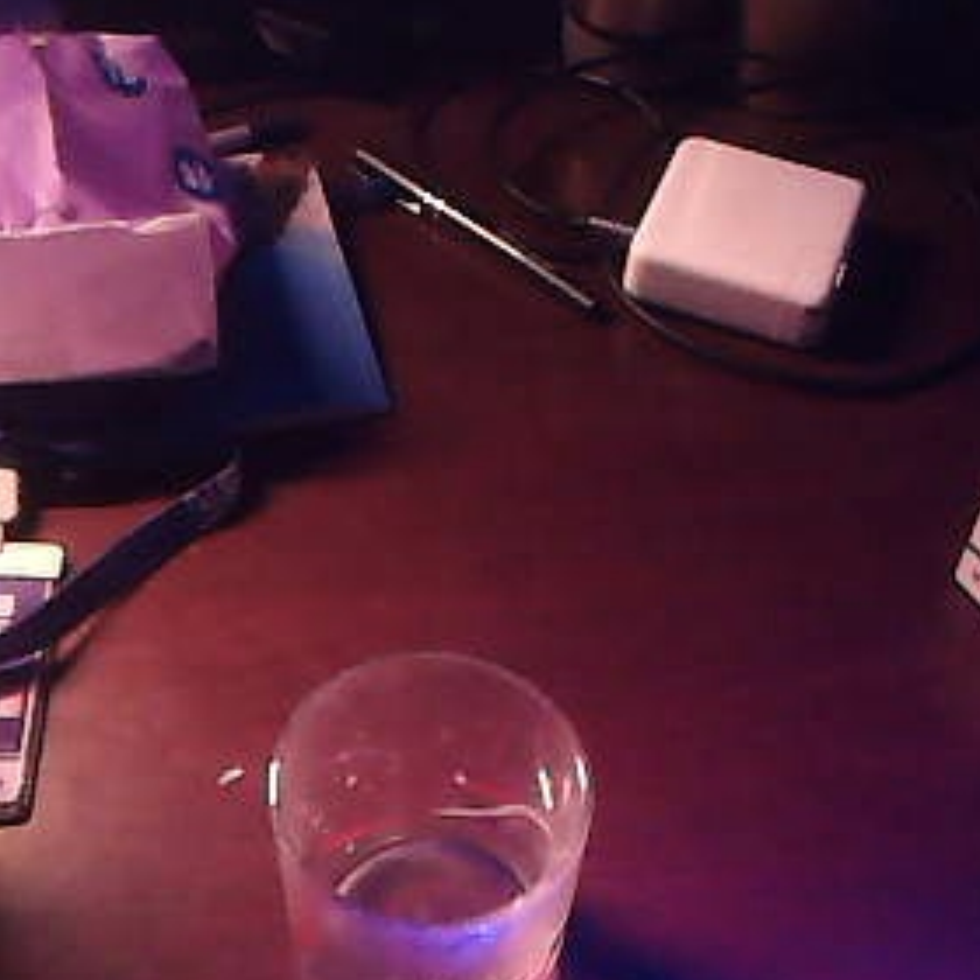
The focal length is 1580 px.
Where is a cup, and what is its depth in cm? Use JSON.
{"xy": [428, 771], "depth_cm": 44.3}
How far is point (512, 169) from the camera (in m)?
0.686
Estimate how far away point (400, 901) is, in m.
0.461
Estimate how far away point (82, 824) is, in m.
0.482
